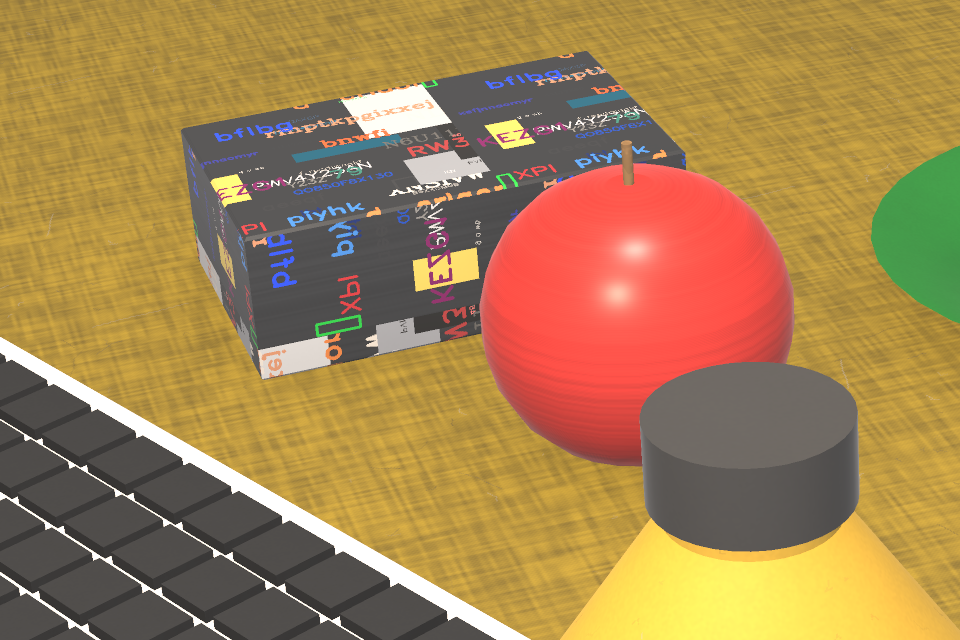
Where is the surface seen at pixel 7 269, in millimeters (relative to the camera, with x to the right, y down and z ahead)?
(-131, -14, 811)

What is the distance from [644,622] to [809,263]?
14.97 inches

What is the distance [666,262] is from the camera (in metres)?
0.65

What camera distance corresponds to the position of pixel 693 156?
0.84 metres

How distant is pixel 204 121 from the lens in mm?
894

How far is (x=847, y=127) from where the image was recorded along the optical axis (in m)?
0.85

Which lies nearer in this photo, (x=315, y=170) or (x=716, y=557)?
(x=716, y=557)

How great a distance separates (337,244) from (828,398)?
33.8 centimetres

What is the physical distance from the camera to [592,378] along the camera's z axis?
2.141ft

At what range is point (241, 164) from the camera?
2.502ft

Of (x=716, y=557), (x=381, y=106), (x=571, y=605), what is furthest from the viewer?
(x=381, y=106)

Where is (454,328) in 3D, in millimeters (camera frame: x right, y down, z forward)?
(-7, 2, 751)

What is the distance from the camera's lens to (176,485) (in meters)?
0.66

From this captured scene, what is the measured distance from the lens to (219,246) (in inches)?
30.07

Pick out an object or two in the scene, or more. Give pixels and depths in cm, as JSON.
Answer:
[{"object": "box", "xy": [392, 202], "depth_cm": 73.4}]

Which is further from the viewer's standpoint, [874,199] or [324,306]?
[874,199]

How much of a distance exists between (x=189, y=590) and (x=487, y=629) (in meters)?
0.07

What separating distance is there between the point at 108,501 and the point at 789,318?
0.16 m
